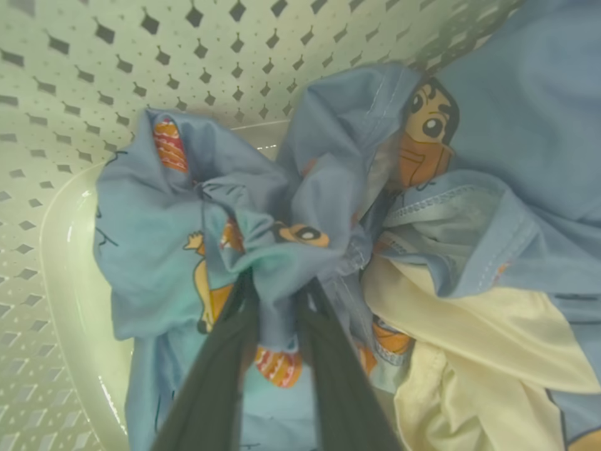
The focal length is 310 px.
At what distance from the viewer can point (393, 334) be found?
0.450 feet

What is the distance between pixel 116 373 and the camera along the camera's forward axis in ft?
0.495

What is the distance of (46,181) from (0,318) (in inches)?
2.19

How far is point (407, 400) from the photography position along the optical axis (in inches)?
5.38

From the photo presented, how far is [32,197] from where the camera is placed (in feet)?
0.342

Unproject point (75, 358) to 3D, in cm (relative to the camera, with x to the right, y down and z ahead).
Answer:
(-10.5, 6.2, 13.7)

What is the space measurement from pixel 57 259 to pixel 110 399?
74 mm

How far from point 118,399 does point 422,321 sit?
0.150 m

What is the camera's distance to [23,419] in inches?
4.35

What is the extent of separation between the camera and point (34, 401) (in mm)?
117

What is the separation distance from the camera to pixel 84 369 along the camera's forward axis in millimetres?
140

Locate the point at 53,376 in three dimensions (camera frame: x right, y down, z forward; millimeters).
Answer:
(-108, 66, 127)

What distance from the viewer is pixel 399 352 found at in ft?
0.452
